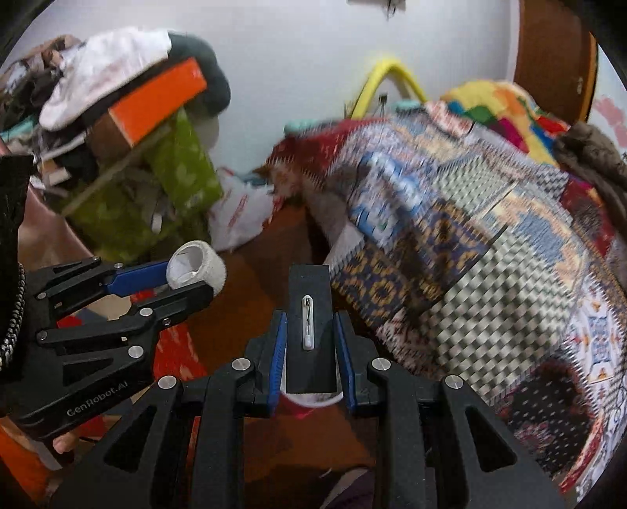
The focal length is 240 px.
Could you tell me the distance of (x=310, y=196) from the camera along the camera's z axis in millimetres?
519

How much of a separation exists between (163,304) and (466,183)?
1.602ft

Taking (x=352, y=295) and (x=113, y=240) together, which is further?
(x=113, y=240)

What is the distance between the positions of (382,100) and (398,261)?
1.256 meters

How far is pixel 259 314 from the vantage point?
784 mm

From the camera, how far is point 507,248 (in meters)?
0.274

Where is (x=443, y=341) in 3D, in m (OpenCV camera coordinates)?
(0.202, 0.121, 0.299)

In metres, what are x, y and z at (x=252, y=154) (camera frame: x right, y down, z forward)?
(-0.261, -0.504, 1.075)

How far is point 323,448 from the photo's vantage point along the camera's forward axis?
20.46 inches

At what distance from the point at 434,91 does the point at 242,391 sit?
193.0 centimetres

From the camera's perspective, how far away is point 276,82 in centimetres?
85.3

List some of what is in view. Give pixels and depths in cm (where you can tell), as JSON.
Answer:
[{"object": "tape roll", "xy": [195, 268]}, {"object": "flat black card", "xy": [309, 372], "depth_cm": 10.8}]

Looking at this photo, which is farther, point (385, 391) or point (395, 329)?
point (395, 329)

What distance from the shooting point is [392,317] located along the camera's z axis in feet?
1.254

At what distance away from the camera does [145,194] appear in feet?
1.691

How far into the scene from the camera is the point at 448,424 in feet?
0.158

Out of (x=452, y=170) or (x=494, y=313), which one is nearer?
(x=494, y=313)

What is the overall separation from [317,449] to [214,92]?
3.810 ft
